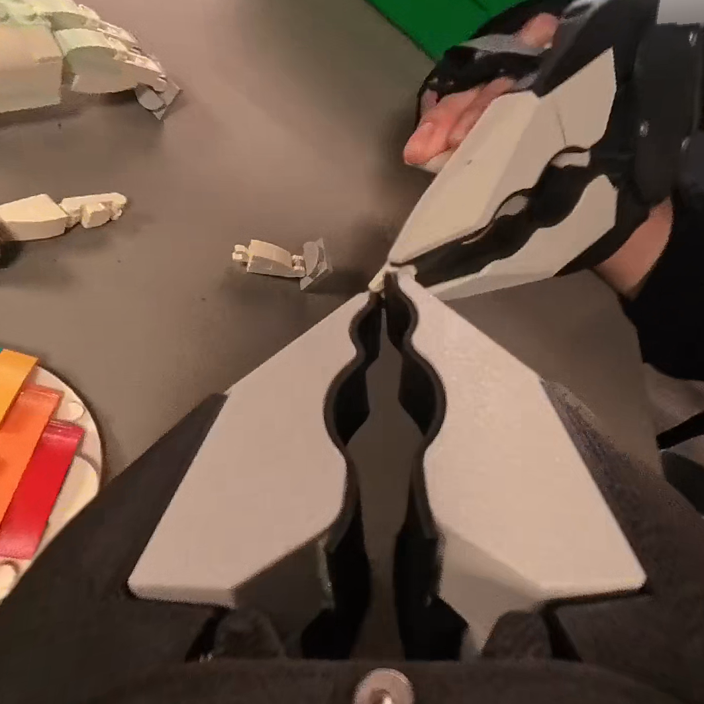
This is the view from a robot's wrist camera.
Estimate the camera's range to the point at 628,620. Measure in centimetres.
Approximately 6.0 cm.
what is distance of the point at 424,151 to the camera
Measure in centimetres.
Approximately 18.3 cm.
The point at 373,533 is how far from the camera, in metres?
Approximately 0.173 m.
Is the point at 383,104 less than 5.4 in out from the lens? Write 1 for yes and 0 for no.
0
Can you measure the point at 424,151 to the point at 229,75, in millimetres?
Approximately 136 mm.
